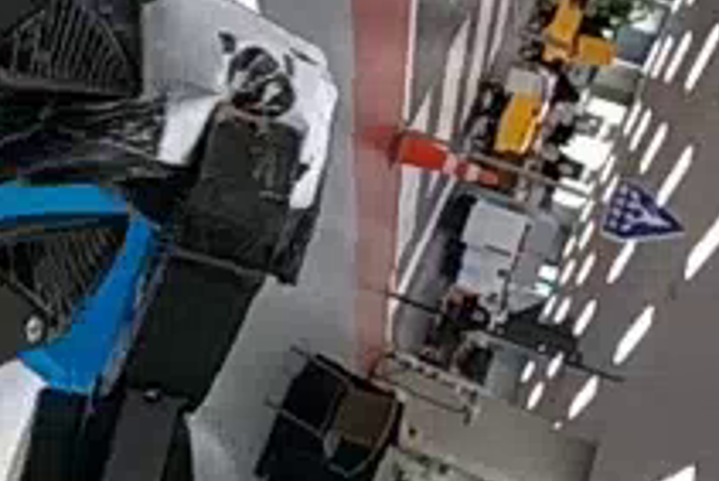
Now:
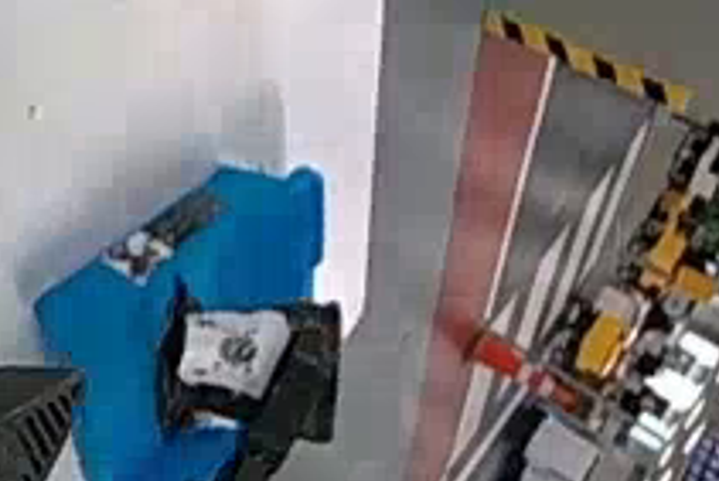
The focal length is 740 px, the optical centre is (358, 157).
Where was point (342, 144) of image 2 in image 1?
out of view
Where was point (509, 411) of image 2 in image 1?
[441, 203]
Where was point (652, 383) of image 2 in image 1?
[566, 151]
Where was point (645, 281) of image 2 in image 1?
[548, 56]
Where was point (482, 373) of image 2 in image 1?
[410, 174]
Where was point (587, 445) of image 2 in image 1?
[517, 216]
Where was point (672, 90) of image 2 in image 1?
out of view
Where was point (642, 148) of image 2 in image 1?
out of view
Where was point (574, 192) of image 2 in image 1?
out of view
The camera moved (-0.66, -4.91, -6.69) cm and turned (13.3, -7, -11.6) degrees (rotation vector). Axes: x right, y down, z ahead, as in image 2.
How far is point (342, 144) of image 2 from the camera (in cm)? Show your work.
Same point in image 1: out of view, so can't triangulate
Depth ≈ 73.7 cm
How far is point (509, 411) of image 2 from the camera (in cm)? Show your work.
Same point in image 1: (441, 203)
Lens distortion: small
Without the rotation = (441, 203) rotated by (-13.3, 7, 11.6) degrees = (510, 410)
Disparity in x = 510 − 509 = 1 px, too small to triangulate
Depth ≈ 743.0 cm
